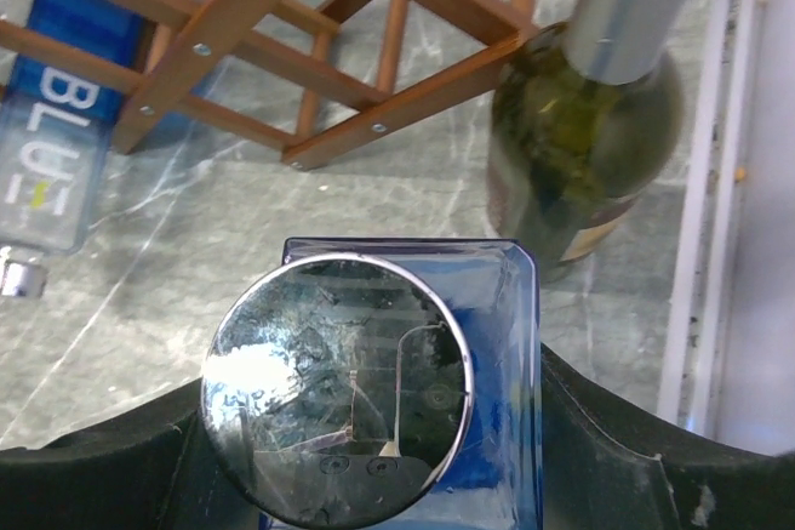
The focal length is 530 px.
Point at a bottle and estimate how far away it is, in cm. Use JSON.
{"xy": [587, 98], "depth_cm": 17.1}
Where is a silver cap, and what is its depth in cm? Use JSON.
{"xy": [12, 278], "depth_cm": 32.9}
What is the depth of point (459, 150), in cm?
40.1
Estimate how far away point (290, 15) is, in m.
0.401
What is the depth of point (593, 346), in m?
0.363
